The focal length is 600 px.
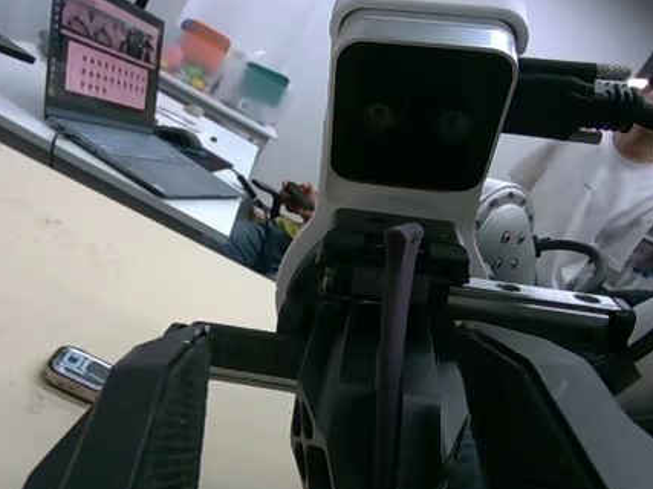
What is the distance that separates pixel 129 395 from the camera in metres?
0.069

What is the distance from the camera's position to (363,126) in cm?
15.2

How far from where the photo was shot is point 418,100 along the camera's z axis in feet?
0.480

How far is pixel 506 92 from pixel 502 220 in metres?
0.133

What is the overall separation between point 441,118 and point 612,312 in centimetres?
6.4

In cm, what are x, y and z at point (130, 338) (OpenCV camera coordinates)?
(-13.2, 6.4, 39.8)

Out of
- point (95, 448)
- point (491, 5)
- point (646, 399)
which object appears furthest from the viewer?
point (646, 399)

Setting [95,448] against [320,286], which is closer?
[95,448]

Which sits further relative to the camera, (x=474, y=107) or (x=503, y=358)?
(x=474, y=107)

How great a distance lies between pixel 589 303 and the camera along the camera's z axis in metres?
0.152

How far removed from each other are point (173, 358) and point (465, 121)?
0.325ft

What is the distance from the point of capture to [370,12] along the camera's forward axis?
0.143m

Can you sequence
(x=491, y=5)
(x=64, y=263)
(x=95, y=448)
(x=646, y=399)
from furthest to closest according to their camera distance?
(x=64, y=263)
(x=646, y=399)
(x=491, y=5)
(x=95, y=448)

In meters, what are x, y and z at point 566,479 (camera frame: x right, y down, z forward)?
(0.025, 0.025, 0.063)

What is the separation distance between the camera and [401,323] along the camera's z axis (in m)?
0.095

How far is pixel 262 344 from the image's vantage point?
0.549 feet

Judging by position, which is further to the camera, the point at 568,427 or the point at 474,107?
the point at 474,107

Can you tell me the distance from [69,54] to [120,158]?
0.601ft

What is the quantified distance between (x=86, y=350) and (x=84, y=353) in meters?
0.027

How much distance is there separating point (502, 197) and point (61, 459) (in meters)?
0.237

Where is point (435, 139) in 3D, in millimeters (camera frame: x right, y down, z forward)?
(26, -25, 152)

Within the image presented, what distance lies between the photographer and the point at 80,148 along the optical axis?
2.819 feet

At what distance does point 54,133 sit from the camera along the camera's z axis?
0.863m
